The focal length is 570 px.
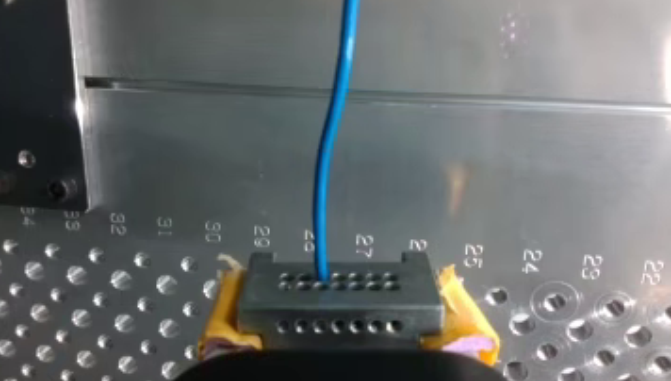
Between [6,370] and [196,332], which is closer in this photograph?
[196,332]

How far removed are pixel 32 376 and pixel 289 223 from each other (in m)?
0.15

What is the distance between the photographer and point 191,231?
223mm

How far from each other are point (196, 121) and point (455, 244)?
0.10m

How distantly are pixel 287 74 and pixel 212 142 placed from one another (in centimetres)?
3.9

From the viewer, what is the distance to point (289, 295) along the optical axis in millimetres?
108

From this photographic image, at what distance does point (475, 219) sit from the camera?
202mm

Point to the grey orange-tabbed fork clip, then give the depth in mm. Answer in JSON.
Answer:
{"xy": [342, 298], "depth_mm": 106}

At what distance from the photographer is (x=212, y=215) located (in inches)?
8.64

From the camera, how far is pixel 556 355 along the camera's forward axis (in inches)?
8.27

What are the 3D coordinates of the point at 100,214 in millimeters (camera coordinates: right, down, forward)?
(-94, 10, 227)

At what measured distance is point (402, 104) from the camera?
0.644 ft

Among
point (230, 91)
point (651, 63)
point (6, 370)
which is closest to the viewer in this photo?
point (651, 63)

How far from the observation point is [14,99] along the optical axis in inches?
8.52

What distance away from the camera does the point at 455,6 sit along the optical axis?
18.5 centimetres

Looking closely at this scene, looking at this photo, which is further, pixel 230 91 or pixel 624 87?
pixel 230 91

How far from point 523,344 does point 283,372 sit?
161 mm

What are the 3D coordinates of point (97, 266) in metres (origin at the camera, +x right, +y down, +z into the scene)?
(-0.099, 0.032, 0.234)
